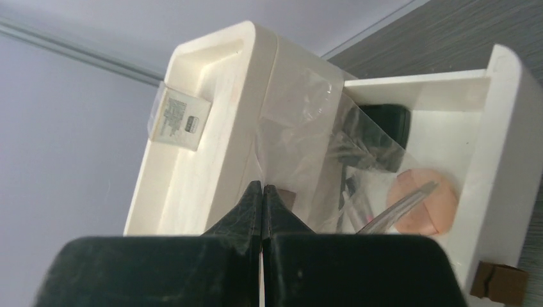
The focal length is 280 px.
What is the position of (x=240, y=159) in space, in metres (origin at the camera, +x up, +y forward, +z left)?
(-0.002, 0.215, 0.021)

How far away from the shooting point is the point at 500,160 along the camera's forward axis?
14.9 centimetres

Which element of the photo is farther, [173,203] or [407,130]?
[173,203]

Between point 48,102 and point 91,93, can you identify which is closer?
point 48,102

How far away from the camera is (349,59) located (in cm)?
47.8

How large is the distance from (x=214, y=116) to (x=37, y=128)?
541 mm

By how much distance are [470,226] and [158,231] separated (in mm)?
340

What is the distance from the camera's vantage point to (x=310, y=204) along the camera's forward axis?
25.3 cm

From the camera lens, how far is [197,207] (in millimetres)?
251

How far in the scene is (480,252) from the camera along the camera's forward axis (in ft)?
0.503

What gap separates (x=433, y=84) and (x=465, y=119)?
59 mm

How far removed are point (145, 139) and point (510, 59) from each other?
71.1 cm

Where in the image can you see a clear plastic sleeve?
[320, 121]

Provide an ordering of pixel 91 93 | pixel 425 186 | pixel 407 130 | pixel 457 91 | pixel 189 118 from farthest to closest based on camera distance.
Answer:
pixel 91 93
pixel 189 118
pixel 407 130
pixel 425 186
pixel 457 91

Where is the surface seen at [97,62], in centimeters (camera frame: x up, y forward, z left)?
(22.4, 65.3, 40.6)

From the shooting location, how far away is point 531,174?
0.588 feet

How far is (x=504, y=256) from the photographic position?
0.173 meters

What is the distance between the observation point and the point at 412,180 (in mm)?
238
